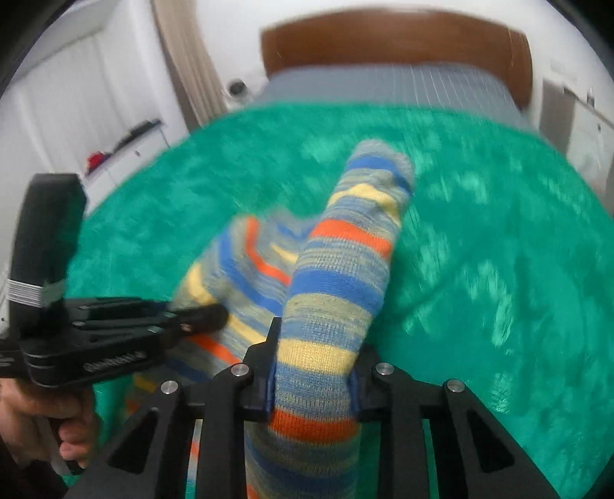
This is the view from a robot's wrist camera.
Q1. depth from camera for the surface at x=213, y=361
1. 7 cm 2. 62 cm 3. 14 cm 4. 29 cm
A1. 3. 14 cm

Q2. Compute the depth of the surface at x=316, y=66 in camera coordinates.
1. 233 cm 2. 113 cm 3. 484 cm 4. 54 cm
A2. 2. 113 cm

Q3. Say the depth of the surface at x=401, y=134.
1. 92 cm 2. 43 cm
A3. 2. 43 cm

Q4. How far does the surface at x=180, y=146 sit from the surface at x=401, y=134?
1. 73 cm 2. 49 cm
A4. 1. 73 cm

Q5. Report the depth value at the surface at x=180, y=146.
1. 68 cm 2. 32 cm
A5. 1. 68 cm

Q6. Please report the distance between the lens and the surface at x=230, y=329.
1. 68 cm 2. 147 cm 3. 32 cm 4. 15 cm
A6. 4. 15 cm

